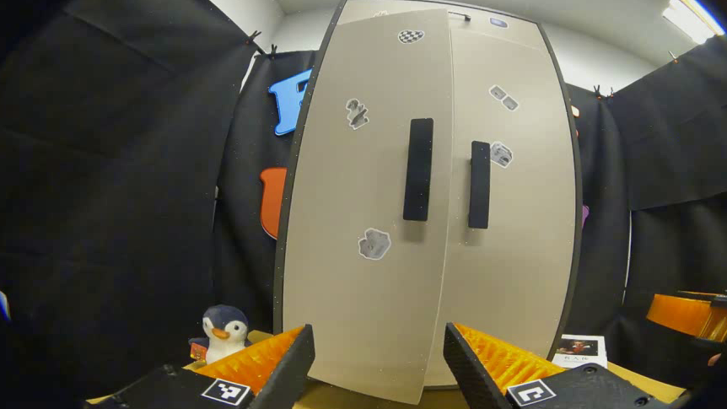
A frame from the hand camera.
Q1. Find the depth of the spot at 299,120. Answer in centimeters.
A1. 44.6 cm, roughly.

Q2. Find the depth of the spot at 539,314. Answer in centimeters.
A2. 34.7 cm, roughly.

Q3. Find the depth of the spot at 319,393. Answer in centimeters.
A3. 47.9 cm, roughly.

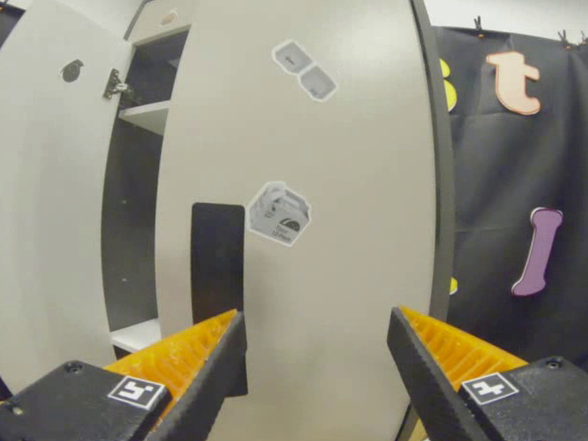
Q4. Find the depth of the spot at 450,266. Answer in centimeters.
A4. 25.9 cm, roughly.

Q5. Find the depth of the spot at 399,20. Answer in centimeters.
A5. 26.6 cm, roughly.

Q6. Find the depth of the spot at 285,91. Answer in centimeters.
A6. 26.9 cm, roughly.

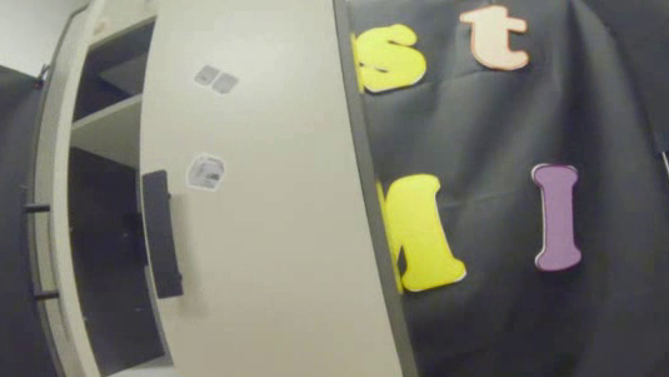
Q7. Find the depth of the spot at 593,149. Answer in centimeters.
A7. 81.5 cm, roughly.

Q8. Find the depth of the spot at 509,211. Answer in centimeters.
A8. 82.0 cm, roughly.

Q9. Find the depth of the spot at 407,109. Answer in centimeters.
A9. 93.1 cm, roughly.

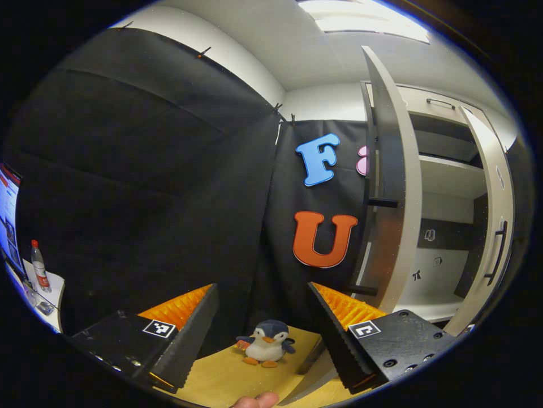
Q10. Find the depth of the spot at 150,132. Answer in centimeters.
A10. 45.1 cm, roughly.

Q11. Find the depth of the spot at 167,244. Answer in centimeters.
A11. 55.6 cm, roughly.

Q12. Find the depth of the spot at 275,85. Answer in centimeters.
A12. 179.9 cm, roughly.

